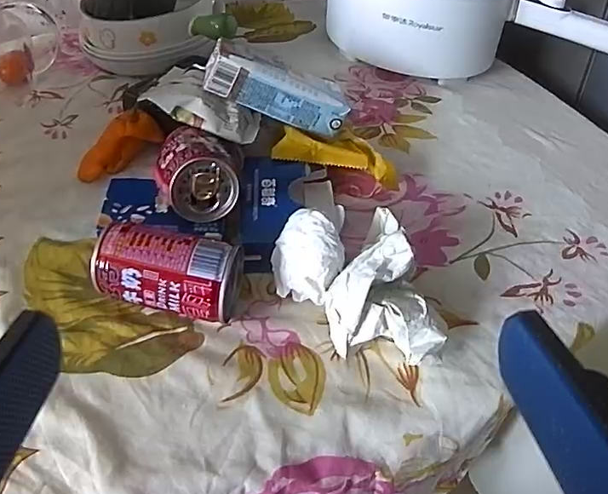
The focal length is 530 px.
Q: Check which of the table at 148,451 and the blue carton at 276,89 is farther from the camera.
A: the blue carton
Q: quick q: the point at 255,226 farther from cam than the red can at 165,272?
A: yes
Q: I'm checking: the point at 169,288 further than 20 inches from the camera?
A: no
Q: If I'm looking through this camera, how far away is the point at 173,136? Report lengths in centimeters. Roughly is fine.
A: 38 centimeters
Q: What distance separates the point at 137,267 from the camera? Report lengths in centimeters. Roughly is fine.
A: 30 centimeters
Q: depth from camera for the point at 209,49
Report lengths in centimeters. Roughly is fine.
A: 53 centimeters
